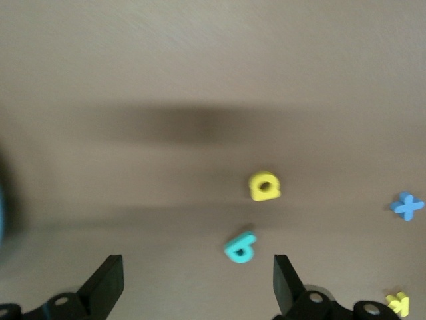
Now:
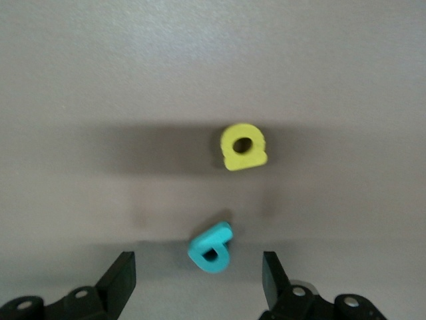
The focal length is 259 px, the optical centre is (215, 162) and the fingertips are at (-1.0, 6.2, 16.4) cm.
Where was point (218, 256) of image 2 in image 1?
[245, 252]
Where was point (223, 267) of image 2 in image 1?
[249, 259]
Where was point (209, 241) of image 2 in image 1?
[239, 244]
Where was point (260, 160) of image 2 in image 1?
[276, 195]
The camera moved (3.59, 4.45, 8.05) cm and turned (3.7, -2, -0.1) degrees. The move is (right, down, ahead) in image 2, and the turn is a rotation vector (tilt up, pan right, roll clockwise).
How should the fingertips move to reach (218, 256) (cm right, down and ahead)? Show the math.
In image 1: (245, 252)
Lens distortion: small
Without the rotation = (245, 252) rotated by (-3.7, 2, 0.1) degrees = (255, 272)
Parallax in x = 255 - 218 = 37 px
Pixels from centre = 255 - 215 = 40 px
Depth = (focal length · move right - pixels from centre · move ahead) / parallax = (259 · 3.59 - 40 · 8.05) / 37 = (929.81 - 322) / 37 = 607.81 / 37 = 16.4 cm
Right of the camera = (x - centre x) · depth / focal length = (218 - 215) · 16.4 / 259 = 0.2 cm
Down from the camera = (y - centre y) · depth / focal length = (256 - 162) · 16.4 / 259 = 6.0 cm
Offset = (right, down, depth) - fingertips = (0.2, 6.0, 16.4) - (-1.0, 6.2, 16.4) = (1.2, -0.2, 0.0) cm
Between the fingers? yes
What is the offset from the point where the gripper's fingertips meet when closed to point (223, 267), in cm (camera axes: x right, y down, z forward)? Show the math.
In image 1: (249, 259)
Lens distortion: small
Without the rotation = (249, 259) rotated by (-3.7, 2, 0.1) degrees = (259, 279)
Parallax in x = 259 - 223 = 36 px
Pixels from centre = 259 - 215 = 44 px
Depth = (focal length · move right - pixels from centre · move ahead) / parallax = (259 · 3.59 - 44 · 8.05) / 36 = (929.81 - 354.2) / 36 = 575.61 / 36 = 16.0 cm
Right of the camera = (x - centre x) · depth / focal length = (223 - 215) · 16.0 / 259 = 0.5 cm
Down from the camera = (y - centre y) · depth / focal length = (267 - 162) · 16.0 / 259 = 6.5 cm
Offset = (right, down, depth) - fingertips = (0.5, 6.5, 16.0) - (-1.0, 6.2, 16.4) = (1.5, 0.3, -0.4) cm
Between the fingers? yes
